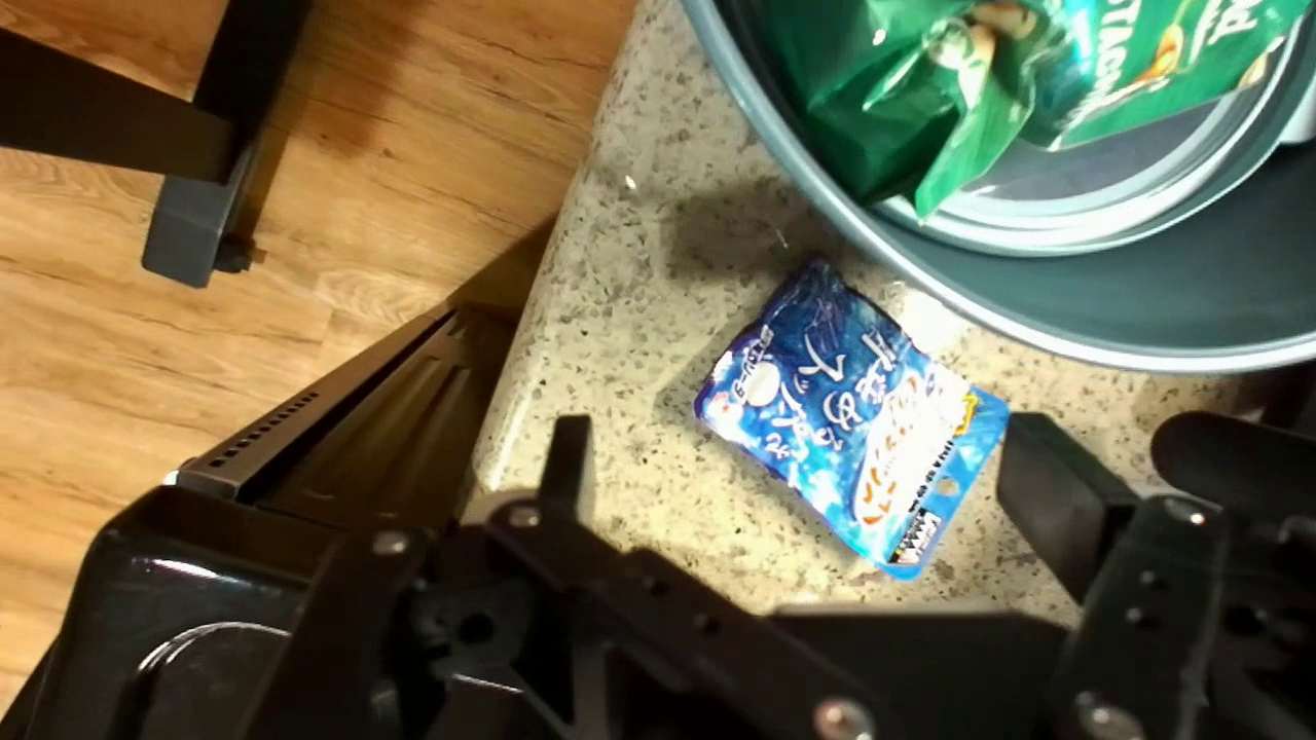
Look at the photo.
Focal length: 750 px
The blue packet — real length? In millimetres, please.
113 millimeters
How wide must the gripper open to fit around the blue packet? In millimetres, please.
75 millimeters
